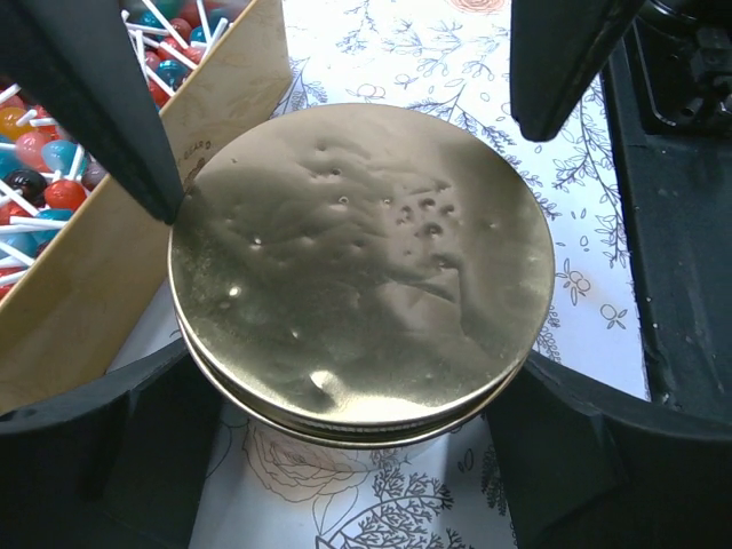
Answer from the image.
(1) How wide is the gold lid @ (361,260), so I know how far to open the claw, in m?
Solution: 0.077 meters
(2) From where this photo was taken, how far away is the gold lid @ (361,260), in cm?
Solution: 9.0 centimeters
